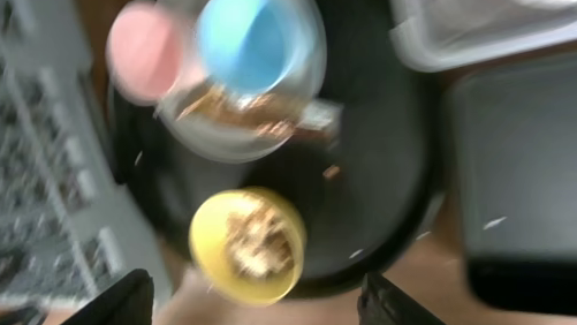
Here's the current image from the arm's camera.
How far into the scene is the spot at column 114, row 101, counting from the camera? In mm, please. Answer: Around 425 mm.
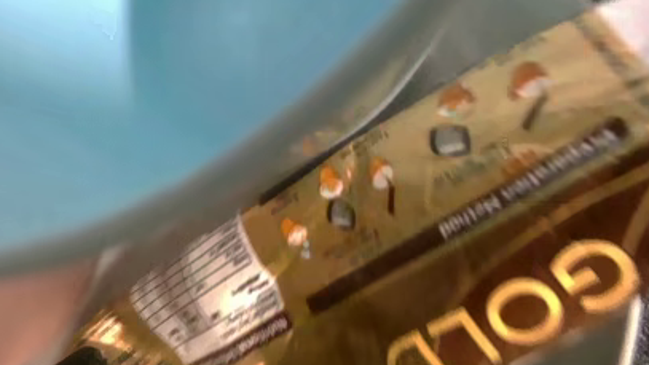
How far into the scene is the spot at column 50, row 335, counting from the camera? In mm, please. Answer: Around 125 mm.
